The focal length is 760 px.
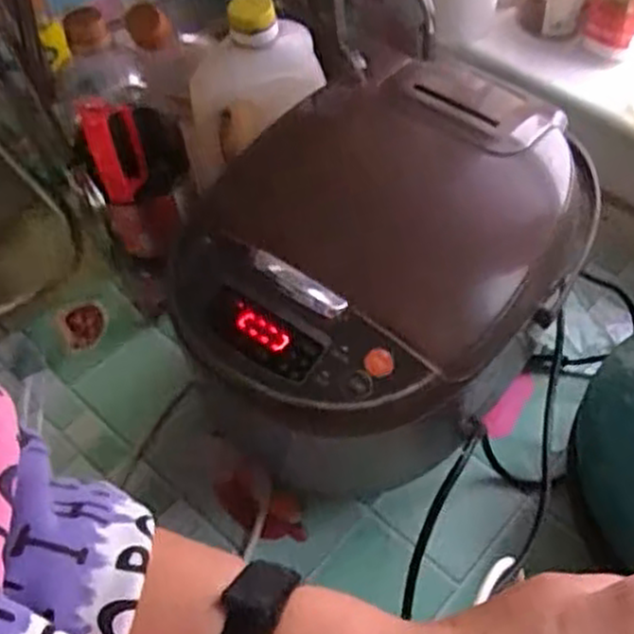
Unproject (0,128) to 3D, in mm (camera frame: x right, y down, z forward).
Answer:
(-374, -225, 934)

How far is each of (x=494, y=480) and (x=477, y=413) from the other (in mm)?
111

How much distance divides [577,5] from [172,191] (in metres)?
0.471

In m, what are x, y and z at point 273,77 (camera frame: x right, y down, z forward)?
(-0.038, -0.220, 0.695)

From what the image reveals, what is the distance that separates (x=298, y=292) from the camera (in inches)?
21.07

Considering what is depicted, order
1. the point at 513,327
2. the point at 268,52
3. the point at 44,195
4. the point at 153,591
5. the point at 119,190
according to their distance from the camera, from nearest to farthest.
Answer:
the point at 153,591
the point at 513,327
the point at 268,52
the point at 119,190
the point at 44,195

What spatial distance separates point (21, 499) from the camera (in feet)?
1.100

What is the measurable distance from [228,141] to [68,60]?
15.7 centimetres

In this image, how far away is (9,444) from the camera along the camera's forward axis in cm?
33.6

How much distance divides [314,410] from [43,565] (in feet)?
0.720

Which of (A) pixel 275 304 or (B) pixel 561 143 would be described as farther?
(B) pixel 561 143

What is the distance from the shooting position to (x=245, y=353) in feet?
1.722

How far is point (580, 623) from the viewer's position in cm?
30.4

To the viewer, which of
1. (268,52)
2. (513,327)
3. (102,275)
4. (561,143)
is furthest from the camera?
(102,275)

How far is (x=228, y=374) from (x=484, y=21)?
55.0cm

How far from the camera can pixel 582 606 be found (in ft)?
1.010

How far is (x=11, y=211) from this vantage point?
0.974 m

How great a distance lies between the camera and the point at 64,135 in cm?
74.2

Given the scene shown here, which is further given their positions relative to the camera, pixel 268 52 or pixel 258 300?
pixel 268 52

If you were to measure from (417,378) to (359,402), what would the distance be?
0.137 ft

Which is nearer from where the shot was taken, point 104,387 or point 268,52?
point 268,52

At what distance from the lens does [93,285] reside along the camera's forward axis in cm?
83.3

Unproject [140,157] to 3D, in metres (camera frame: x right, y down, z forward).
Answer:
(-0.168, -0.154, 0.744)
